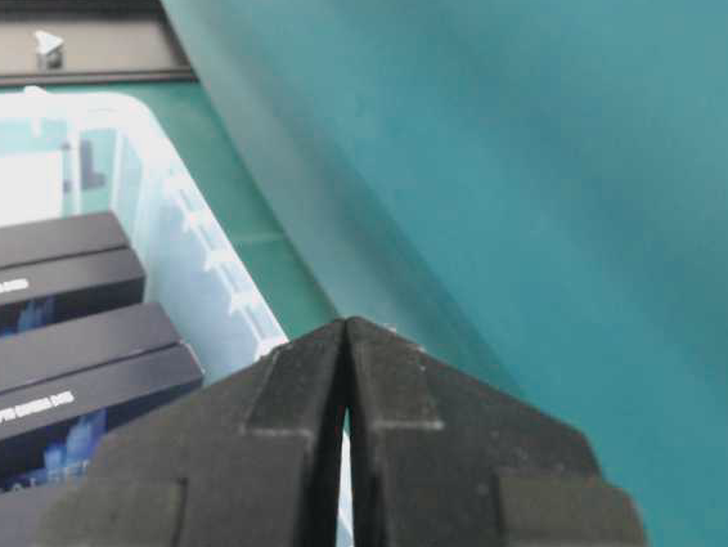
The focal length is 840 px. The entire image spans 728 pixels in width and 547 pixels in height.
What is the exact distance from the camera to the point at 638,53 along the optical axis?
389 mm

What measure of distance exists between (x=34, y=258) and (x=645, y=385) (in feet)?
1.00

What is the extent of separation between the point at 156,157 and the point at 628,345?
25.6 centimetres

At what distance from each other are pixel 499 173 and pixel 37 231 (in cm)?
24.9

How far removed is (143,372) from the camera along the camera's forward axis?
37.7 cm

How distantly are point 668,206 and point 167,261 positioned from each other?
246 millimetres

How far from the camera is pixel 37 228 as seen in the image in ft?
1.41

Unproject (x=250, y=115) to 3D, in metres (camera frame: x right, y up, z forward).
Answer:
(-0.092, 0.127, 0.675)

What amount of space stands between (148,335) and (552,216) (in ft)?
0.70

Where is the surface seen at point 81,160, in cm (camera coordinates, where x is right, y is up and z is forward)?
(-15.3, 6.1, 45.1)

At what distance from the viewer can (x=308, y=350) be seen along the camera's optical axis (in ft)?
0.40

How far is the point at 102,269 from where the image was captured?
16.49 inches

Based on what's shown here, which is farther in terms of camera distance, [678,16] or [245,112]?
[245,112]

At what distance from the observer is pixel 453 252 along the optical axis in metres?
0.51

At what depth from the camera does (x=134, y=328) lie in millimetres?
395

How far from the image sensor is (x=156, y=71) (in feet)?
2.42

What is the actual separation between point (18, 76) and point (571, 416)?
1.688ft

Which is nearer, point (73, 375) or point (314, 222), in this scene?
point (73, 375)

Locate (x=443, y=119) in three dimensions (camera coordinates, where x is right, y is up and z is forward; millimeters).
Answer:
(47, 93, 504)

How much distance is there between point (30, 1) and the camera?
0.77 m

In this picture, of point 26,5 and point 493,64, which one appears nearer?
point 493,64
